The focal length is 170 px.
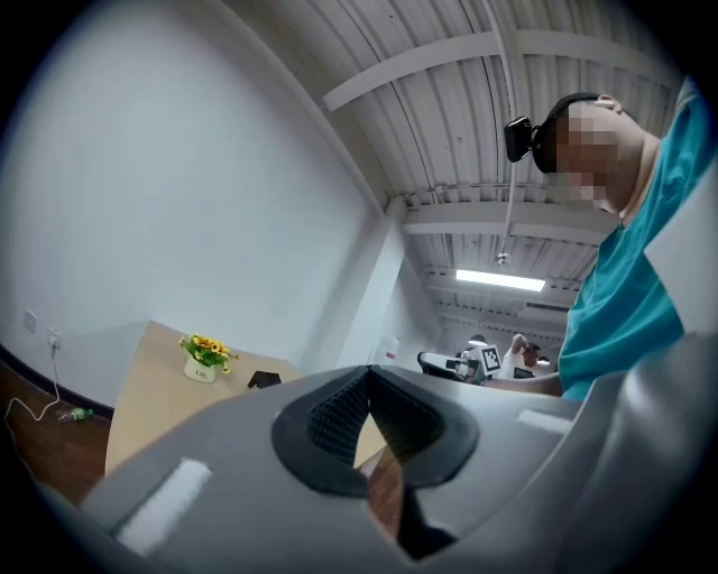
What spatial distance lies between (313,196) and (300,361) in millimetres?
1353

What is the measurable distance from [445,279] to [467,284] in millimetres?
442

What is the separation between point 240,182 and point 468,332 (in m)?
5.98

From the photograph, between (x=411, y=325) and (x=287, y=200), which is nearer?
(x=287, y=200)

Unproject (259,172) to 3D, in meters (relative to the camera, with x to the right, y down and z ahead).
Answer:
(-0.639, -0.712, 0.850)

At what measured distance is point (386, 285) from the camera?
1.82 meters

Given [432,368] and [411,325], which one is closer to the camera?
[432,368]

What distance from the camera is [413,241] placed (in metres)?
2.70

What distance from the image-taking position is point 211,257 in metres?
0.74

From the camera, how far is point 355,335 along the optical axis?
1493mm

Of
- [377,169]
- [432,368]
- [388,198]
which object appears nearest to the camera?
[432,368]

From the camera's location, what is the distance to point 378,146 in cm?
141.7

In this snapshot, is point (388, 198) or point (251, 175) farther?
point (388, 198)

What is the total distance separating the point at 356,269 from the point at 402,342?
2105mm

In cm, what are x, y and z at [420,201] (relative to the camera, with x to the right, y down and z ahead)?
(72.4, -105.1, 192.3)

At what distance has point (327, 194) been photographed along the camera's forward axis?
1.30 metres

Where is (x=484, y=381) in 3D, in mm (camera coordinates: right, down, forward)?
(252, 199, 277)

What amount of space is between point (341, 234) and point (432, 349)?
4.98 m

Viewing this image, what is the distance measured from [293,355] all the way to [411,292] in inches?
95.73

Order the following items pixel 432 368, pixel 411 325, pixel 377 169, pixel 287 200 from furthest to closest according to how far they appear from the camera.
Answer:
pixel 411 325 > pixel 377 169 > pixel 287 200 > pixel 432 368

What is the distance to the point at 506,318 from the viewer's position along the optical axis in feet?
12.31

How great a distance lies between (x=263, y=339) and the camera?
3.458ft

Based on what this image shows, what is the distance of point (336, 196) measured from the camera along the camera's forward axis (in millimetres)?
1382
